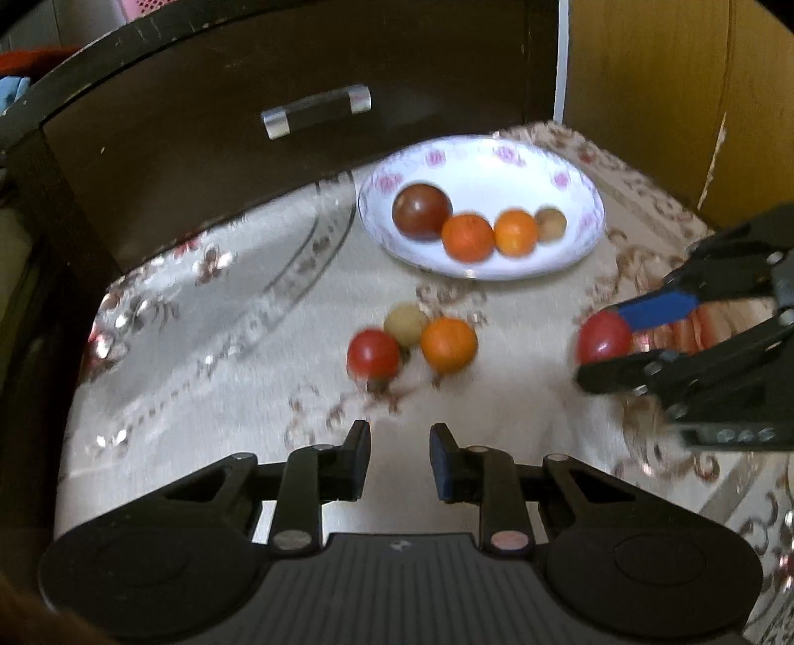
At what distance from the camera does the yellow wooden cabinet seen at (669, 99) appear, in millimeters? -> about 465 millimeters
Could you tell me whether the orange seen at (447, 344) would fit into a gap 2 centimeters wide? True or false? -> false
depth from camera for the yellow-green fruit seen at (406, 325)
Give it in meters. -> about 0.201 meters
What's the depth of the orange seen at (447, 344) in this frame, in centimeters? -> about 18.8 centimeters
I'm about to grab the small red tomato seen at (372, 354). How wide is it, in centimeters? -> about 2.7 centimeters
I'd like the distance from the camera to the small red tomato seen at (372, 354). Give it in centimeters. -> about 18.2 centimeters
